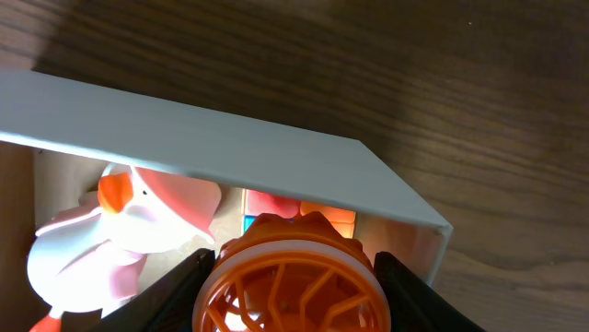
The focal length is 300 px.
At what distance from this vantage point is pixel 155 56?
160mm

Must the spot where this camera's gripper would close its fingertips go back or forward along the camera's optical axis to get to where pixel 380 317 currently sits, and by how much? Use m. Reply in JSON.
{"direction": "back", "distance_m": 0.017}

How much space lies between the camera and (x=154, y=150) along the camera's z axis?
85mm

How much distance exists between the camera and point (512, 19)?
0.521 ft

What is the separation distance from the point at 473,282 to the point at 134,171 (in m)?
0.225

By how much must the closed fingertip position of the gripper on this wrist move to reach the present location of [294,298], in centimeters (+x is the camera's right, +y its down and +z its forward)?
(0.1, 0.1, -1.5)

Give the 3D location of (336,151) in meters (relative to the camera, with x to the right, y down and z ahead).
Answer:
(0.020, -0.006, 0.137)

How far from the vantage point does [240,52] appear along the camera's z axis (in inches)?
6.30

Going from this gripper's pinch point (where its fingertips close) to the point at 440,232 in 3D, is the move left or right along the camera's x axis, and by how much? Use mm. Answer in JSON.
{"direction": "right", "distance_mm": 43}

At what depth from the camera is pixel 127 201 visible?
0.133 metres

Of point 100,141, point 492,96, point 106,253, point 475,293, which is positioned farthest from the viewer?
point 475,293

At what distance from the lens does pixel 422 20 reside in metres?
0.158

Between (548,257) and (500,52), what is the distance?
145 millimetres

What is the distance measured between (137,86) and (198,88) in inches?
1.31

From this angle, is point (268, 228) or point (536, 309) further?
point (536, 309)

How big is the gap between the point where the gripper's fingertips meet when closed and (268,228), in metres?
0.019

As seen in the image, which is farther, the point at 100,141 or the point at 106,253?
the point at 106,253

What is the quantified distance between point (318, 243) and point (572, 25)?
19.1 centimetres

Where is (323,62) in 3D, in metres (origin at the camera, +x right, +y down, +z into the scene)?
(0.017, -0.056, 0.163)

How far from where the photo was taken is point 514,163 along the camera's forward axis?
0.599 ft

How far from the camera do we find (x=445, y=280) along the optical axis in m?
0.206

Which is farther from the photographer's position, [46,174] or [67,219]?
[46,174]

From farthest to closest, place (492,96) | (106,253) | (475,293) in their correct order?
1. (475,293)
2. (492,96)
3. (106,253)

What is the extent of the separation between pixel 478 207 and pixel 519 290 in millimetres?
77

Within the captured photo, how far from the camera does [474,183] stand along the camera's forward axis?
186 millimetres

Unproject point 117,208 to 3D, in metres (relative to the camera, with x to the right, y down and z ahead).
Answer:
(-0.078, 0.020, 0.132)

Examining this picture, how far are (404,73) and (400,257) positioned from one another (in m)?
0.106
